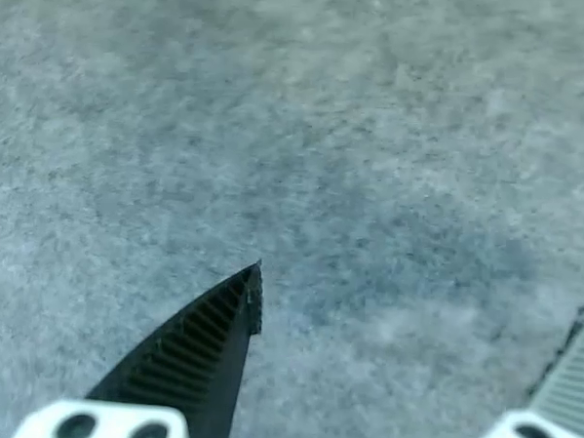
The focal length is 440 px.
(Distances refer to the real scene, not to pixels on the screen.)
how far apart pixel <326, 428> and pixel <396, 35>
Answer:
5.2 inches
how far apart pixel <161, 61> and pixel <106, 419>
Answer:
5.6 inches
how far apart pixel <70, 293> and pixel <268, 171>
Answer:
3.5 inches
